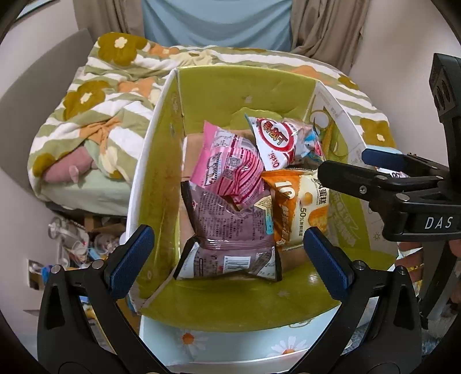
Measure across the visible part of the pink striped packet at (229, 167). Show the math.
Actual size ≈ 8.3 cm
Edges: (200, 154), (263, 182)
Apparent size = √((263 - 200)² + (182 - 154)²) = 69 px
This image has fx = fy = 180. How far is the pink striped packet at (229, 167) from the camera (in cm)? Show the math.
Distance = focal length × actual size / apparent size = 180 × 8.3 / 69 = 21.7 cm
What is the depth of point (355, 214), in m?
0.185
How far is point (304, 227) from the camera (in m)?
0.194
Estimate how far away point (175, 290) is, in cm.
13.9
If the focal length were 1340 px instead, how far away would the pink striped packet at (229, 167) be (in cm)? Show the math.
Distance = focal length × actual size / apparent size = 1340 × 8.3 / 69 = 161.2 cm
